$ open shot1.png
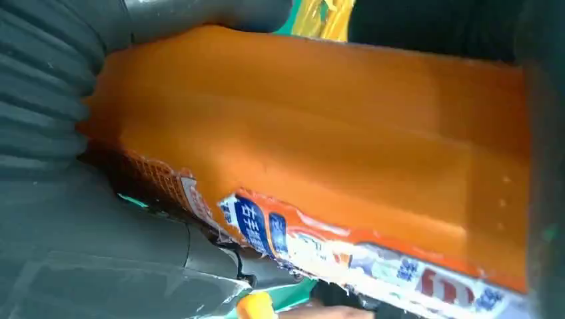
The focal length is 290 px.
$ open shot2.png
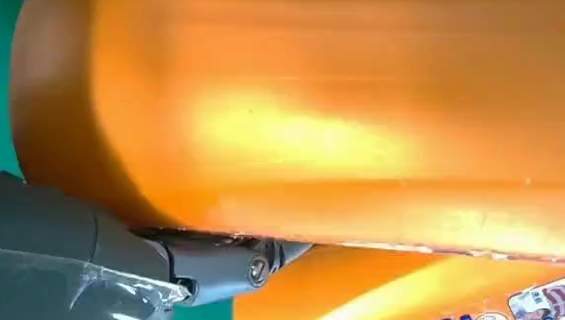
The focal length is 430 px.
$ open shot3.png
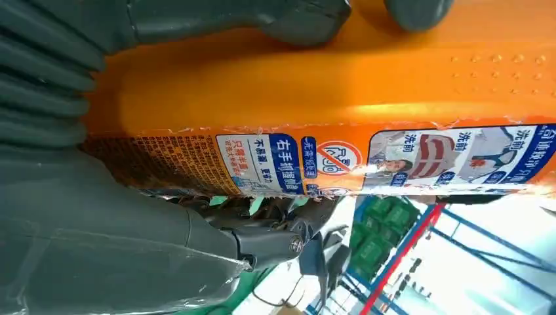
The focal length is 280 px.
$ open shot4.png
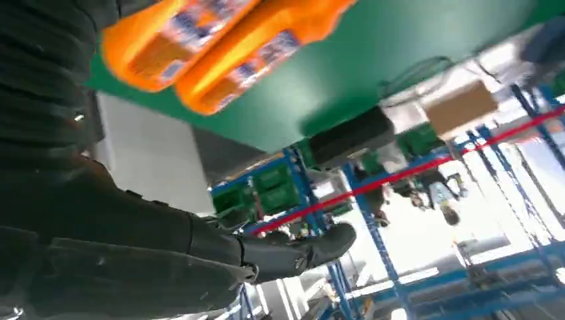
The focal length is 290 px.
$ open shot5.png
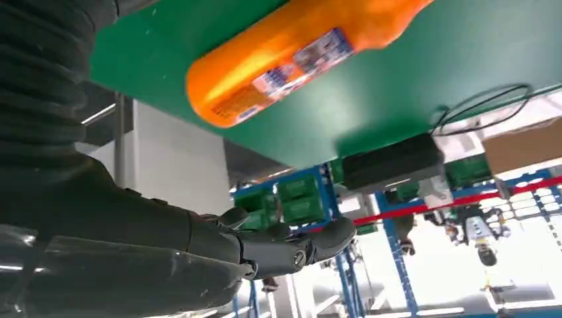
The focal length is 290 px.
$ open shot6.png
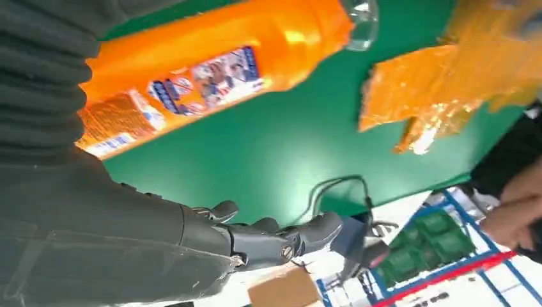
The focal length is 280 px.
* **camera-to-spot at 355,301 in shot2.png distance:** 20.5 cm.
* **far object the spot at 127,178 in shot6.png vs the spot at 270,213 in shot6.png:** The spot at 270,213 in shot6.png.
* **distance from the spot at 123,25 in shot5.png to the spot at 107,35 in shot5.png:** 2.2 cm.
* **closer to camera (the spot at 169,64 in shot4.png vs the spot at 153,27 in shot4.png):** The spot at 153,27 in shot4.png.
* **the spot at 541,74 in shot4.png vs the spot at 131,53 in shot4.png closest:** The spot at 131,53 in shot4.png.
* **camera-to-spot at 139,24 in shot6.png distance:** 22.5 cm.
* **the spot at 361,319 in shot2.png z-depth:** 20.5 cm.
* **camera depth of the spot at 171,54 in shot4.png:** 30.8 cm.
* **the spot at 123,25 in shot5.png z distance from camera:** 26.8 cm.
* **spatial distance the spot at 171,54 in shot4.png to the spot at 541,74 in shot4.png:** 104.0 cm.
